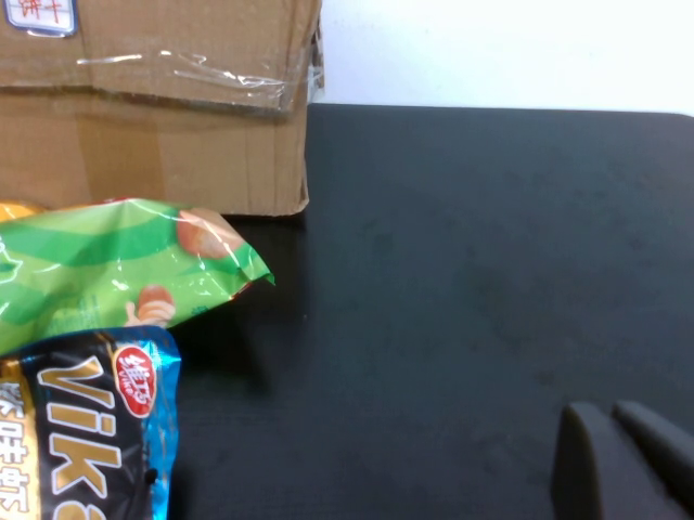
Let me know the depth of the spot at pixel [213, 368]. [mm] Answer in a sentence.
The camera sees the spot at pixel [213, 368] at a depth of 398 millimeters.
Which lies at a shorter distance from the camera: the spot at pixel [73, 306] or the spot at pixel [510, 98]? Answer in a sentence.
Comparing the spot at pixel [73, 306] and the spot at pixel [510, 98], the smaller distance from the camera belongs to the spot at pixel [73, 306].
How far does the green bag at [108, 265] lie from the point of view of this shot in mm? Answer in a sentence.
From where the picture was taken, the green bag at [108, 265] is about 369 millimeters away.
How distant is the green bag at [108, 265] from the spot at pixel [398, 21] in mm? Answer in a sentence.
As the crow flies, the spot at pixel [398, 21] to the green bag at [108, 265] is 367 millimeters.
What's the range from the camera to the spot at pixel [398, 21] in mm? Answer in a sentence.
From the lens, the spot at pixel [398, 21] is about 597 millimeters away.
